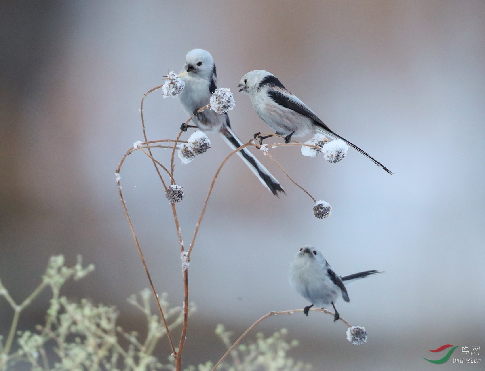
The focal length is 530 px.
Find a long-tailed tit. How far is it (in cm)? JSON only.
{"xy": [285, 108], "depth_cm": 41.0}
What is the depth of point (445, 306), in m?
0.54
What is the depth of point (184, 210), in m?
0.58
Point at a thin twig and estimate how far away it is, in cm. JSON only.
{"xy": [142, 258], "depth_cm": 38.8}
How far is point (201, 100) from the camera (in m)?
0.41
